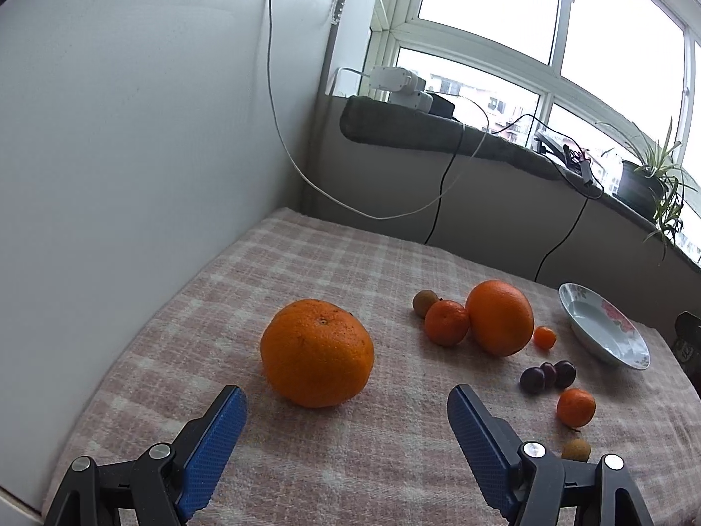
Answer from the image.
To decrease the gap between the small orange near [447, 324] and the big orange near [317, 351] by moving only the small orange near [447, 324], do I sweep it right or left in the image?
Left

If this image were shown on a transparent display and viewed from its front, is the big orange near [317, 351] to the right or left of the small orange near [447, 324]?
Left

